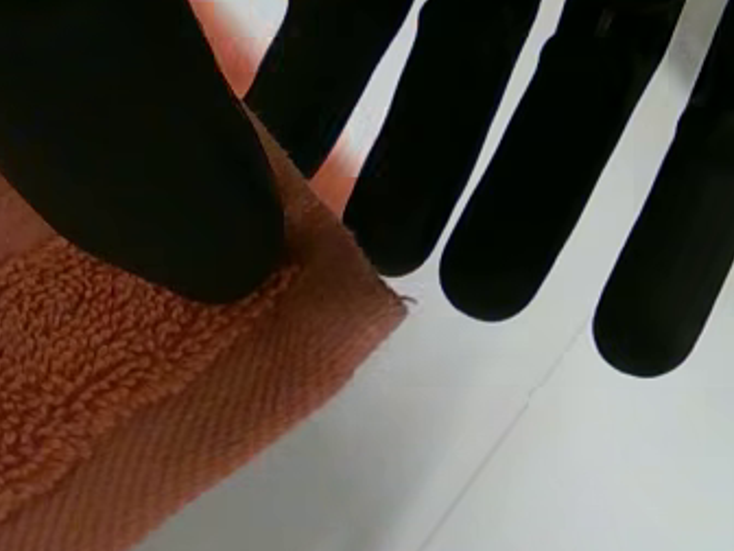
What's the distance to point column 267, row 477 from the camera position? (in centimeters)
About 24 centimetres

Work out which of point column 523, row 388 and point column 370, row 512 is closer to the camera.
Point column 370, row 512

What's the camera's distance to point column 521, row 331? (in centimeters)
About 34 centimetres

I'd like the distance from the camera to point column 614, row 186. (in centimeters)
About 46 centimetres

What distance separates point column 542, row 309 from the camera? (in centimeters)
About 36 centimetres

How far off is point column 695, row 475 from whoever took this picture? (in centimeters)
About 37 centimetres

